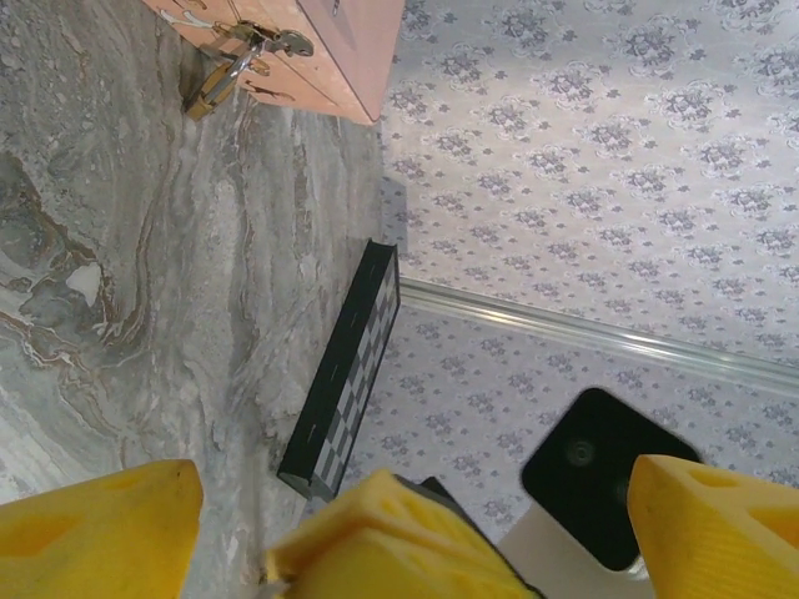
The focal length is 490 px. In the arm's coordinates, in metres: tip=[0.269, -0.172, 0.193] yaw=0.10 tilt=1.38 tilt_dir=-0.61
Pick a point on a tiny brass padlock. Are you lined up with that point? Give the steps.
Tiny brass padlock: at (215, 85)
Where the gripper would land, going straight down: (393, 479)
Error right in the image ≈ 0.158 m (measured in the arm's xy plane; from this camera angle, the point appears left of the landing spot)
Error up in the image ≈ -0.070 m (measured in the arm's xy plane; from this camera angle, the point appears above the landing spot)
Image right, in the arm's axes = (cos(yaw), sin(yaw)) = (cos(0.10), sin(0.10)) = (0.995, 0.100)
Image up, in the arm's axes = (-sin(yaw), cos(yaw)) = (-0.100, 0.995)
Move = error right × image right + error up × image up = 0.158 × (0.995, 0.100) + (-0.070) × (-0.100, 0.995) = (0.164, -0.054) m
Target = tip + move = (0.269, -0.172) + (0.164, -0.054) = (0.433, -0.226) m
Distance to move = √(0.164² + (-0.054)²) = 0.173 m
Lined up (within 0.02 m)? 0.173 ≥ 0.02, so no
